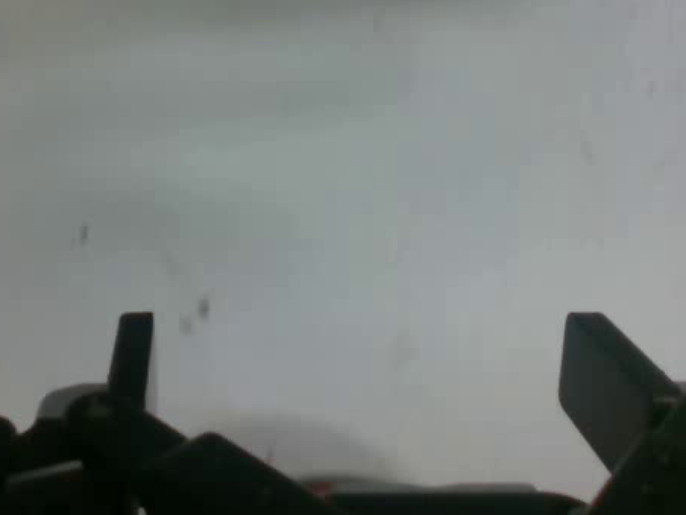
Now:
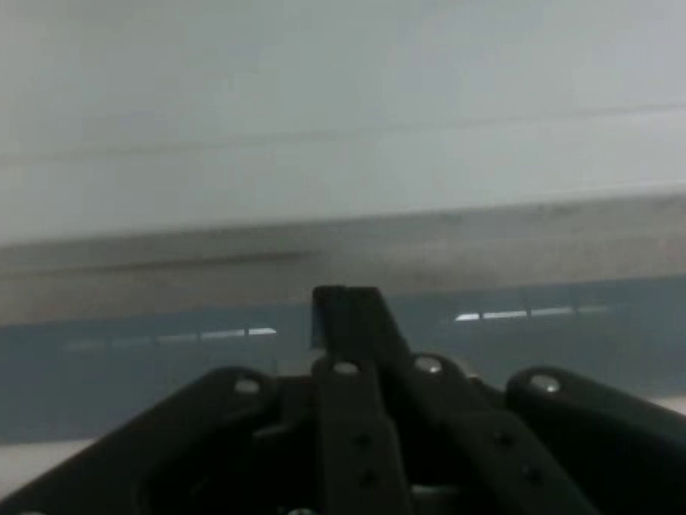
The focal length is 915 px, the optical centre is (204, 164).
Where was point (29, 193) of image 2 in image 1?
out of view
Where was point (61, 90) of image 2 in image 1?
out of view
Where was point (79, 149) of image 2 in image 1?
out of view
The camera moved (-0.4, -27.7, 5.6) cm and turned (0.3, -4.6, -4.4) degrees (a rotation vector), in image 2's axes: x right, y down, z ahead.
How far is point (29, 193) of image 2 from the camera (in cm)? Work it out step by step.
In image 1: out of view, so can't triangulate
Depth by eye ≈ 21.7 cm
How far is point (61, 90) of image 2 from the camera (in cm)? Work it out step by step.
In image 1: out of view, so can't triangulate
Depth by eye ≈ 22.7 cm
